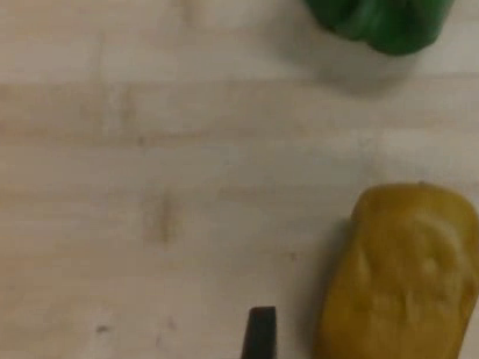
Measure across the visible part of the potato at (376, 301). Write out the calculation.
Real size ≈ 5.2 cm
Opposite edges: (326, 287), (467, 326)
Size in the image = √((467 − 326)² + (326 − 287)²) = 146 px
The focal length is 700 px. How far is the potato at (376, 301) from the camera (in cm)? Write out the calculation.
Depth = focal length × real size ÷ size in the image = 700 × 5.2 ÷ 146 = 24.9 cm
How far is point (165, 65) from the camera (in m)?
0.311
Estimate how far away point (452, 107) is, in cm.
30.6
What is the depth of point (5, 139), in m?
0.306
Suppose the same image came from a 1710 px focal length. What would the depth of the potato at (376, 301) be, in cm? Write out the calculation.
Depth = focal length × real size ÷ size in the image = 1710 × 5.2 ÷ 146 = 60.9 cm
